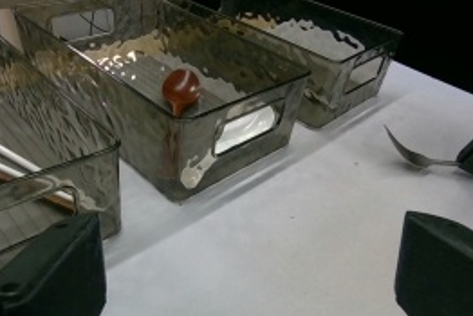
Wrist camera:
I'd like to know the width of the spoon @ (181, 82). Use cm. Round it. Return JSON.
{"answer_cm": 4}
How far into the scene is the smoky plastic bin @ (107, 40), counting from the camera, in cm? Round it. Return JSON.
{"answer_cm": 47}
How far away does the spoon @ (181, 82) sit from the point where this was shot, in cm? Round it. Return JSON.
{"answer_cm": 40}
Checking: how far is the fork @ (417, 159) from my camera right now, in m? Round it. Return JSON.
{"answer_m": 0.38}
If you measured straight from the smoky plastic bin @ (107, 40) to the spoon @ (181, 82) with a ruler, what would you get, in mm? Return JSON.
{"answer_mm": 138}
